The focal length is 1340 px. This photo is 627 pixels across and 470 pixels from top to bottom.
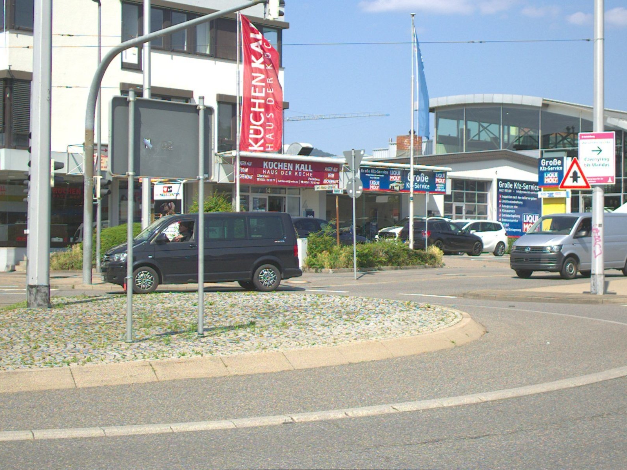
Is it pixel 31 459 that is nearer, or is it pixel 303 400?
pixel 31 459

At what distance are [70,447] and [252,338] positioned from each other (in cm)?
623

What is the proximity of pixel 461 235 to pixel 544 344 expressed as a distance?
37.5 m

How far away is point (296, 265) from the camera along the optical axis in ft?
108

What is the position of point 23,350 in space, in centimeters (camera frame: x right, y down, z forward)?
(-304, 120, 1407)

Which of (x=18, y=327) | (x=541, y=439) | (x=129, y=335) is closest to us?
(x=541, y=439)

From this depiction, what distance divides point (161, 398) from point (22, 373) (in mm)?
1383

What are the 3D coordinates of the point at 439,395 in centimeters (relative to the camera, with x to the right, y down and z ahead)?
(107, 136, 1144)

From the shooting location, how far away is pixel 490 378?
41.5 ft

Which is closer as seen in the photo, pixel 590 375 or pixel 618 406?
pixel 618 406

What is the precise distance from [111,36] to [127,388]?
4088 centimetres

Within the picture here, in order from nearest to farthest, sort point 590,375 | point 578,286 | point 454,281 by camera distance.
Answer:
point 590,375 < point 578,286 < point 454,281

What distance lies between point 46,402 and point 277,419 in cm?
211

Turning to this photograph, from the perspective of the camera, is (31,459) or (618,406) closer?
(31,459)

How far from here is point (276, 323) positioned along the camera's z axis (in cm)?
1741

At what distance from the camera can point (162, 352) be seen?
13402 millimetres

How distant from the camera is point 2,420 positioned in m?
10.0

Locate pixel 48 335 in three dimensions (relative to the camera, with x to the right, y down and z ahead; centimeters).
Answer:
(-319, 120, 1621)

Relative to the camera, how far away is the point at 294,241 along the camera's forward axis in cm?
3287

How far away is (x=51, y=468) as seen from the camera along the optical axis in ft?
27.2

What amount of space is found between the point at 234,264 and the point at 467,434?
23.0 m

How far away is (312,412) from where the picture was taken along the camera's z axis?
34.3 feet

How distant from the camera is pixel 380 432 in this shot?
9706 millimetres
